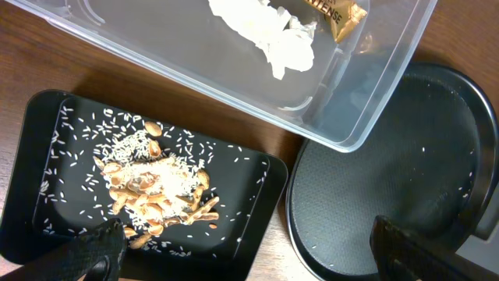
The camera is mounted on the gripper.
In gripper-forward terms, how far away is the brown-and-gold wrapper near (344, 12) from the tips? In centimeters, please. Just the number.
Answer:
24.4
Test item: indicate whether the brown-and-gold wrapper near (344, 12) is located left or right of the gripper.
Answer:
right
